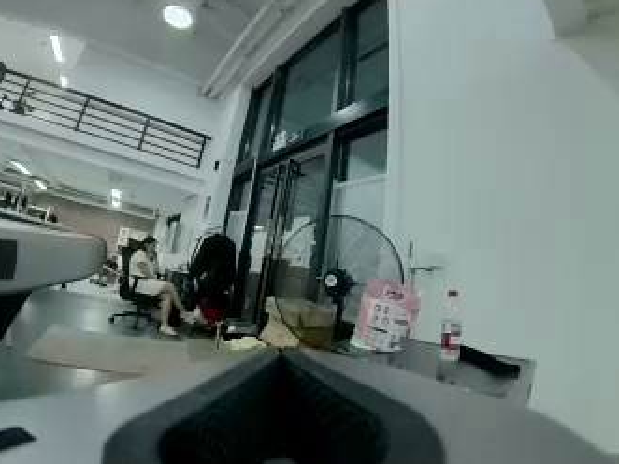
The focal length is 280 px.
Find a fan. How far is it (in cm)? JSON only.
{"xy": [309, 313], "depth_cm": 190.1}
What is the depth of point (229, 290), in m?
3.50
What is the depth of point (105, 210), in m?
5.94
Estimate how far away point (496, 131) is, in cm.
123.6
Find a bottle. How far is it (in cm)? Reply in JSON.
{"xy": [449, 330], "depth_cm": 79.8}
